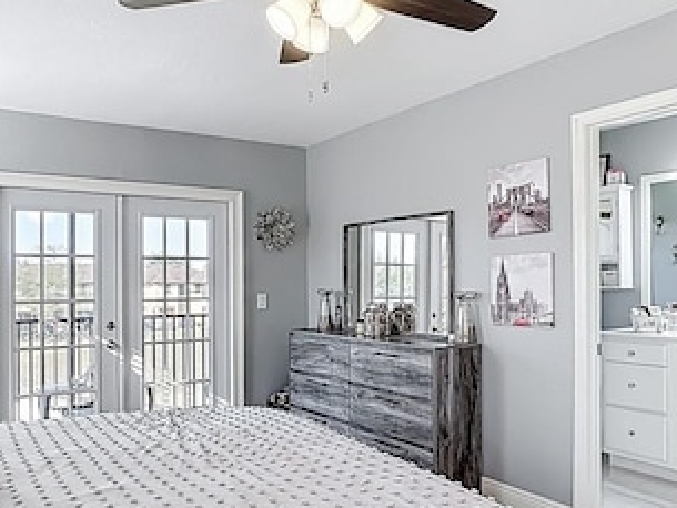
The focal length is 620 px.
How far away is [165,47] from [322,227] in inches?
94.7

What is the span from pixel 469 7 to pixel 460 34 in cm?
111

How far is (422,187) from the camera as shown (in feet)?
14.4

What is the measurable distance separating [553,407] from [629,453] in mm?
1442

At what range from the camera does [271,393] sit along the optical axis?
516cm

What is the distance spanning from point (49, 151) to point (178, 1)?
9.29 ft

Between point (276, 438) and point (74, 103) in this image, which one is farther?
point (74, 103)

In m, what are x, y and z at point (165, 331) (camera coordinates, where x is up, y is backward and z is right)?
(-0.62, -4.75, -1.38)

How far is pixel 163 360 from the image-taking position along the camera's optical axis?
4717mm

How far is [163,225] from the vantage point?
479cm

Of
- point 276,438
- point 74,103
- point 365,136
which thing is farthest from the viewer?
point 365,136

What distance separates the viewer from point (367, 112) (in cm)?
457

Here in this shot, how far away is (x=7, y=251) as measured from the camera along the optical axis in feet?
13.6

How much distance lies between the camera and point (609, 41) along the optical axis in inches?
130

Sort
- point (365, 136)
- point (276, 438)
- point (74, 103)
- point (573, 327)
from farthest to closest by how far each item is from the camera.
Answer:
point (365, 136)
point (74, 103)
point (573, 327)
point (276, 438)

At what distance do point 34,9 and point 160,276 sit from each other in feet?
7.86

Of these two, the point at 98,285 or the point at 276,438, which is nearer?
the point at 276,438

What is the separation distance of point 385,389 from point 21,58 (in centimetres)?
287

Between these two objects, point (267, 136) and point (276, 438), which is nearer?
point (276, 438)

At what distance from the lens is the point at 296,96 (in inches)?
162

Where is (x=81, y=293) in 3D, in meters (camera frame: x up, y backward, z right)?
(-0.30, -4.39, -1.91)

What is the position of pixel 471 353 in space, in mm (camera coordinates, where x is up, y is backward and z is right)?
(-627, -3847, 799)

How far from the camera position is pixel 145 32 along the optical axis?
2.99 m
